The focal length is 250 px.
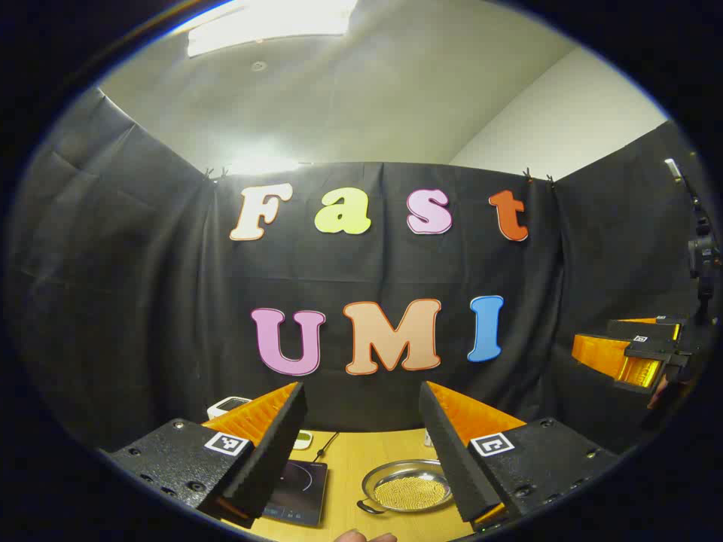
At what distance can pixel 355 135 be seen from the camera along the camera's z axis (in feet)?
6.874

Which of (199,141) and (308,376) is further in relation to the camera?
(199,141)

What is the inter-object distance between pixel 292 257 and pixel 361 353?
1.561ft

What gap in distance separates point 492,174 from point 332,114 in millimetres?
1655

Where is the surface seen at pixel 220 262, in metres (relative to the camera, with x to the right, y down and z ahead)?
(-0.600, -0.045, 0.899)

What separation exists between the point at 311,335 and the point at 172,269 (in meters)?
0.685

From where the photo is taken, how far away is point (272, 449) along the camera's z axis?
70 millimetres

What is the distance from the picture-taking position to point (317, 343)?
0.824 m

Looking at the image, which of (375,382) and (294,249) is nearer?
(375,382)

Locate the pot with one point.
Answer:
(407, 486)

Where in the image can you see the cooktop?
(297, 493)

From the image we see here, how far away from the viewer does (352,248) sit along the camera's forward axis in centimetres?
88.9

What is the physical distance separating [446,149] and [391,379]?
8.340 feet

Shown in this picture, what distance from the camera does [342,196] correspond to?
93.7 centimetres

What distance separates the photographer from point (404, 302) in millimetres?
845

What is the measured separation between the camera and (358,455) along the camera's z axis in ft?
1.930

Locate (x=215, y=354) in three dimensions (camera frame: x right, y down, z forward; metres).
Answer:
(-0.619, 0.399, 0.827)

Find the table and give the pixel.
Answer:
(364, 459)

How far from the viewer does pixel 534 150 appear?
100.8 centimetres
